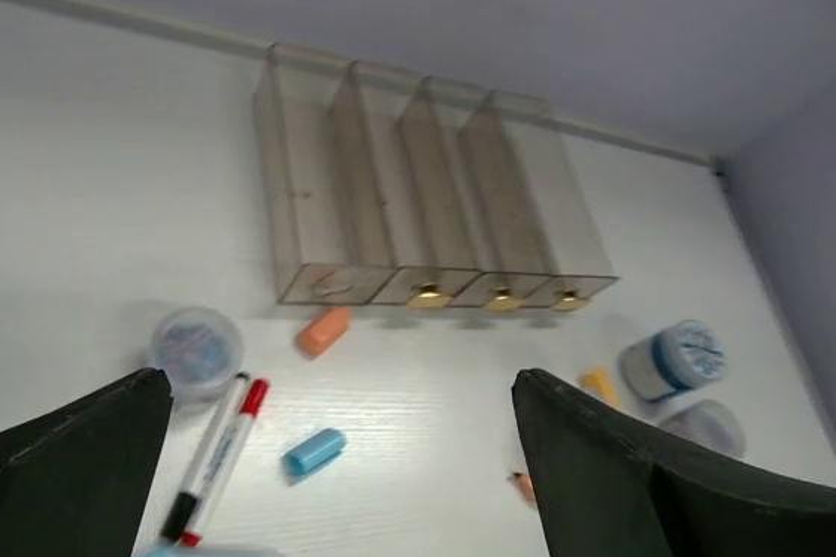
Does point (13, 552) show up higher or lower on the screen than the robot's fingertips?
In the image, point (13, 552) appears lower than the robot's fingertips.

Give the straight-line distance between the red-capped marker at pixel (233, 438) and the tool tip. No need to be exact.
That's about 11 inches.

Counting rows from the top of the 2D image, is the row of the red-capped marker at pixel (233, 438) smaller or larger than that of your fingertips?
The row number is larger for the red-capped marker at pixel (233, 438).

